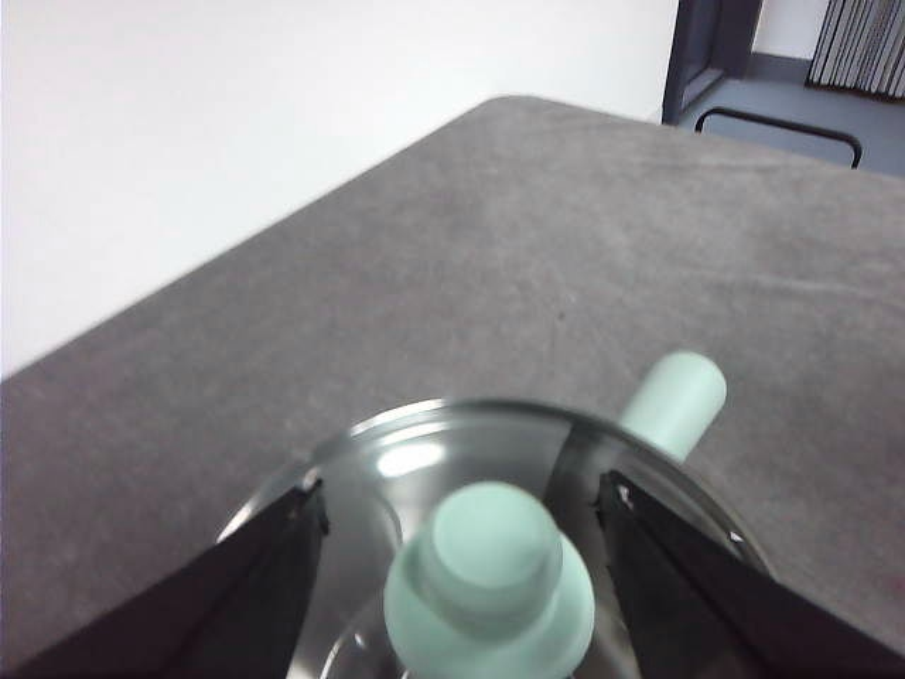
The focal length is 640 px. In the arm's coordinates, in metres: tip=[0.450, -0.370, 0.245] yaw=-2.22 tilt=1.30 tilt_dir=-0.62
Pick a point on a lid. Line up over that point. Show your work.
Lid: at (385, 473)
Spot straight below the gripper: (476, 561)
Gap right in the picture ≈ -0.033 m
Gap up in the picture ≈ 0.069 m
Picture right, in the arm's axes = (cos(yaw), sin(yaw)) = (cos(-2.22), sin(-2.22)) = (-0.605, -0.797)
Picture up, in the arm's axes = (-sin(yaw), cos(yaw)) = (0.797, -0.605)
Move = gap right × picture right + gap up × picture up = -0.033 × (-0.605, -0.797) + 0.069 × (0.797, -0.605) = (0.075, -0.015) m
New position = tip + move = (0.450, -0.370) + (0.075, -0.015) = (0.525, -0.385) m
Length of the move = √(0.075² + (-0.015)²) = 0.076 m
Lined up before the move (within 0.02 m)? 0.076 ≥ 0.02, so no
